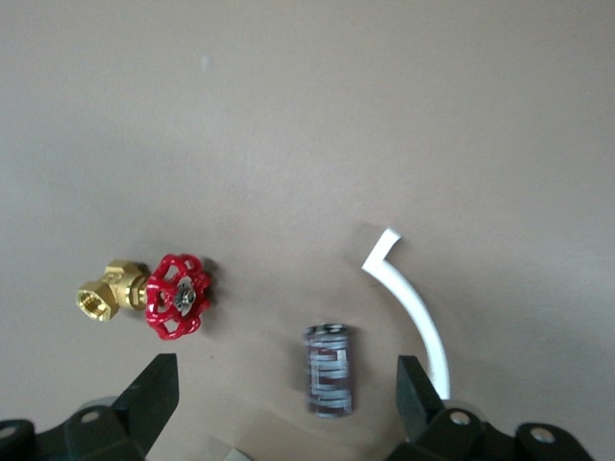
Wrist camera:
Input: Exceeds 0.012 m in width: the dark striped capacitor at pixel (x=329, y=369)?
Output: yes
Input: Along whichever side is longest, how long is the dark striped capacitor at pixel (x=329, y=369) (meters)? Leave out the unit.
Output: 0.051
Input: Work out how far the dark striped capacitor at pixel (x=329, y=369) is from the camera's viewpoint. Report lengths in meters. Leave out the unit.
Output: 0.208
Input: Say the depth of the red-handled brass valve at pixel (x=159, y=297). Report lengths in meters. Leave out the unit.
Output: 0.206
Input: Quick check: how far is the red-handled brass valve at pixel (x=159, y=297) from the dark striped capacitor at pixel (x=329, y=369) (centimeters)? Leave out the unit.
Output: 10.3
